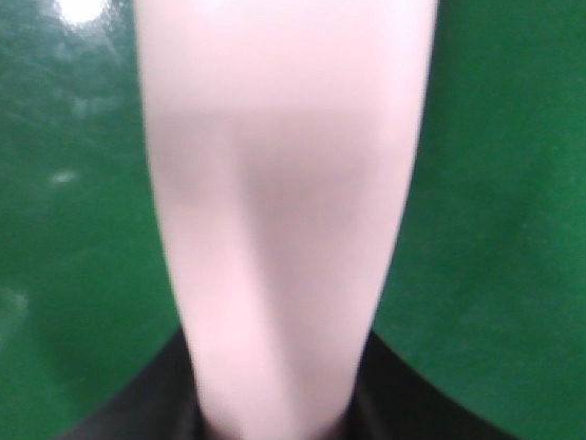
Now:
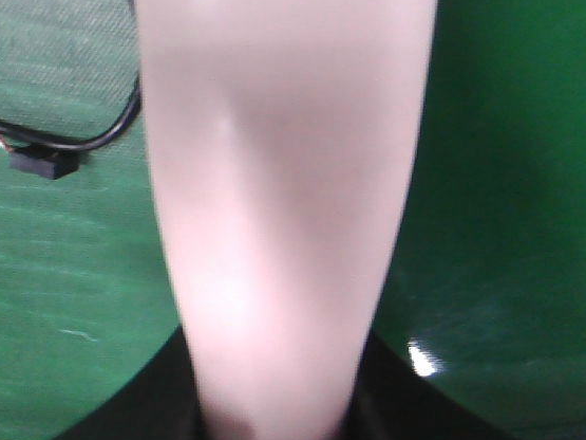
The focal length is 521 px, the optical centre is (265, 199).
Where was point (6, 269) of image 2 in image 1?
out of view
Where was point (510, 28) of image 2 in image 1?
[27, 243]
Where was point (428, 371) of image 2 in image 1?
out of view
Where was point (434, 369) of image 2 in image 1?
out of view
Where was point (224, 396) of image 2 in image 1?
moved
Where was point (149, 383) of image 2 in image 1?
on the gripper
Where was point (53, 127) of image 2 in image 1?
out of view
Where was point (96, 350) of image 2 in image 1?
out of view
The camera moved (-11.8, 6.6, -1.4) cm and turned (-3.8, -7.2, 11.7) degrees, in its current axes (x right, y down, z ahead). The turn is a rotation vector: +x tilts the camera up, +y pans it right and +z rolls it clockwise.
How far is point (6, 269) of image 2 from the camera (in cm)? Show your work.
In image 1: out of view, so can't triangulate
Depth by eye ≈ 18.5 cm
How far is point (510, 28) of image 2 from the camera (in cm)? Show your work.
In image 1: (27, 243)
Lens distortion: small
Without the rotation = (27, 243) rotated by (3.8, 7.2, -11.7) degrees = (112, 246)
Disparity in x = 112 - 510 = -398 px
Pixels from centre = 112 - 265 = -153 px
Depth = (focal length × move right - pixels from centre × move ahead) / disparity = (521 × (-11.8) - (-153) × (-1.4)) / (-398) = (-6147.8 - 214.2) / (-398) = -6362 / (-398) = 16.0 cm
